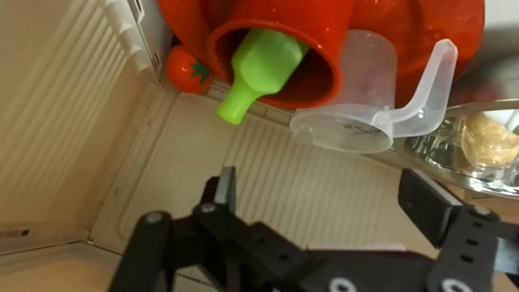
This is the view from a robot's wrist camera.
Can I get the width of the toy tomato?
5.9cm.
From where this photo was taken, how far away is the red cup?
15.4cm.
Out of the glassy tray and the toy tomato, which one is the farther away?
The toy tomato.
